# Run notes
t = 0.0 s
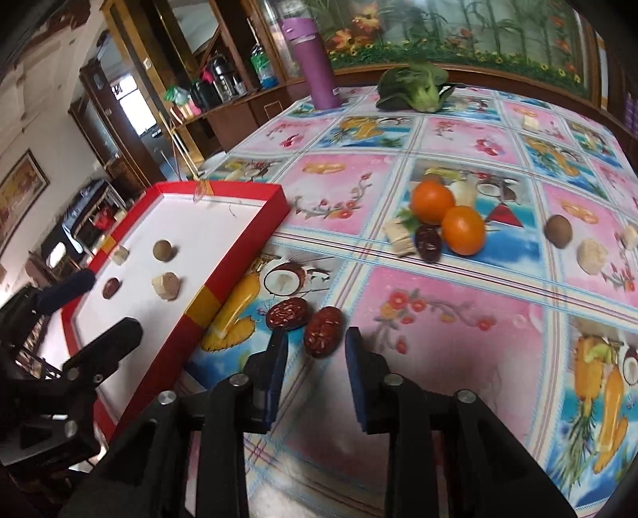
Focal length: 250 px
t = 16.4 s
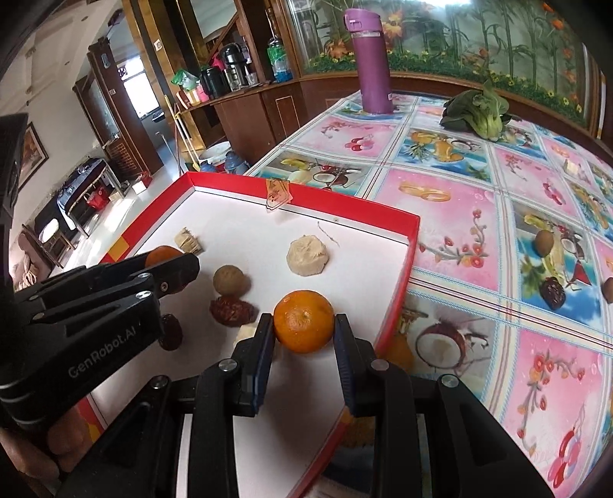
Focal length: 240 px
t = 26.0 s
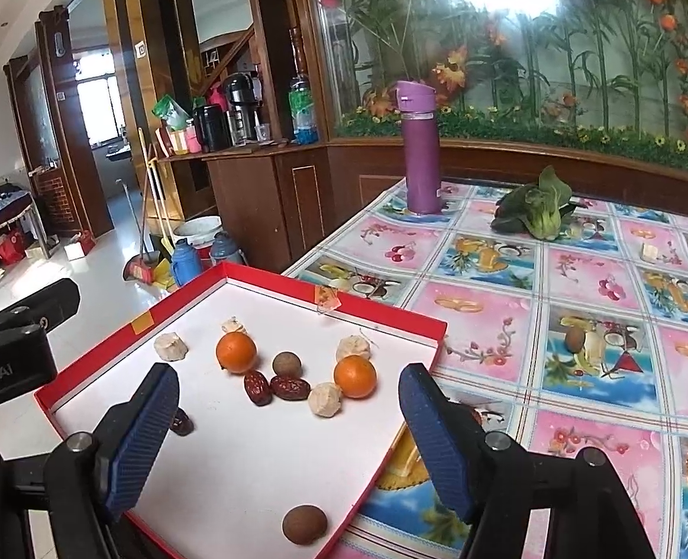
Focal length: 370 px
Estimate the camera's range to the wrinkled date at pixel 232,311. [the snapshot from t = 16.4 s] approx. 13.9 cm
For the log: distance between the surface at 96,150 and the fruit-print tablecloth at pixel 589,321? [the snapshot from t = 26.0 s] approx. 503.3 cm
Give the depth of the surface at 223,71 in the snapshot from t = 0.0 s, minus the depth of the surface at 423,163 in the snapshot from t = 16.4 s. 98.5 cm
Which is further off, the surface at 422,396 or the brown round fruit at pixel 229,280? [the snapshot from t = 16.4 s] the brown round fruit at pixel 229,280
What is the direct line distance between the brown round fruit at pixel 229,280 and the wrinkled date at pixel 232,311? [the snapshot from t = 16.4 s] approx. 2.1 cm
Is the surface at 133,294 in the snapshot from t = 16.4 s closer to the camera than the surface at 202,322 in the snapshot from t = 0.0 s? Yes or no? yes
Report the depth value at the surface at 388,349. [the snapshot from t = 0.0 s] approx. 12.6 cm
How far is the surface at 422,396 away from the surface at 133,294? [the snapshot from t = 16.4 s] approx. 12.2 cm
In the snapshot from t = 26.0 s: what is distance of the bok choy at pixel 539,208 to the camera approx. 46.4 cm
